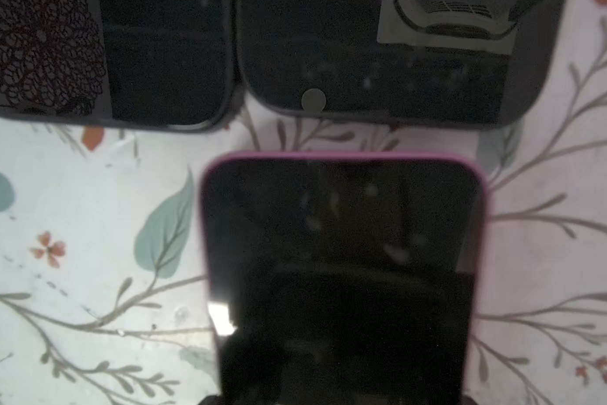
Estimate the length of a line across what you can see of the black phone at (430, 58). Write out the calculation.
Physical span ~ 7.0 cm
Endpoints: (238, 58), (550, 58)
Apparent span = 550 - 238 = 312 px
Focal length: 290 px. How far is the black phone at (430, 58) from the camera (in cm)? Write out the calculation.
Distance from the camera = focal length * physical span / apparent span = 290 * 7.0 / 312 = 6.5 cm
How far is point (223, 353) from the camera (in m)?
0.082
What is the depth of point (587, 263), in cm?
8.3
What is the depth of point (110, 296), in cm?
9.3
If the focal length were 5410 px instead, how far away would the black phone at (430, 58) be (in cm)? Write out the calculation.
Distance from the camera = focal length * physical span / apparent span = 5410 * 7.0 / 312 = 121.4 cm
